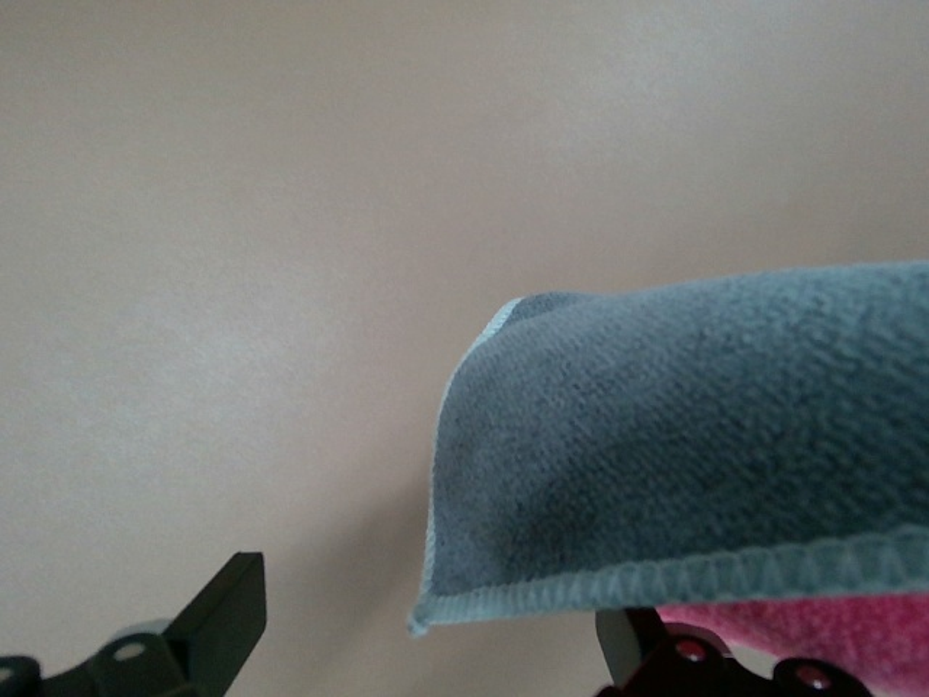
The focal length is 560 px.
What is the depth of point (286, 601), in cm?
30.1
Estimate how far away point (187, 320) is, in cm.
30.5
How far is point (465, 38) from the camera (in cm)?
37.2
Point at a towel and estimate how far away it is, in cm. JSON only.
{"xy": [701, 442], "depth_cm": 10.6}
